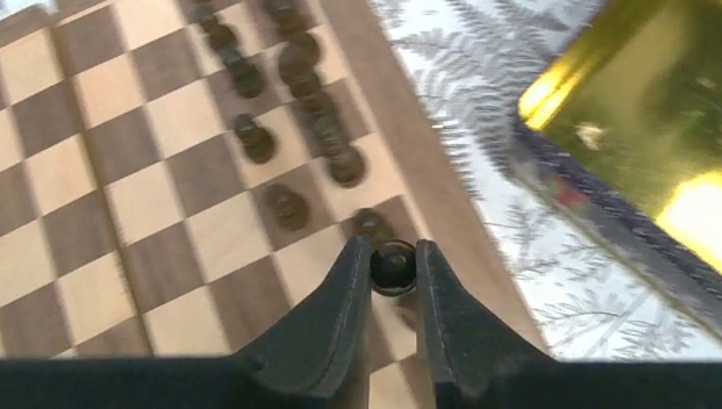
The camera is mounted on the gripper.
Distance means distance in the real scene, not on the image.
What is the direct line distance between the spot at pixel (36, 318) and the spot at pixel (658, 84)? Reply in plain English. As the crow flies, the spot at pixel (36, 318) to the spot at pixel (658, 84) is 0.295 m.
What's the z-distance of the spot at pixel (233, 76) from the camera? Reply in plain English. The spot at pixel (233, 76) lies at roughly 0.258 m from the camera.
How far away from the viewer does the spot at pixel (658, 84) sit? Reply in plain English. The spot at pixel (658, 84) is at a depth of 0.260 m.
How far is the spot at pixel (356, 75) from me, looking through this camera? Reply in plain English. The scene depth at the spot at pixel (356, 75) is 0.265 m.
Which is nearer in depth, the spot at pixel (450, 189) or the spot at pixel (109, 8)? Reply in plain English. Between the spot at pixel (450, 189) and the spot at pixel (109, 8), the one closer to the camera is the spot at pixel (450, 189).
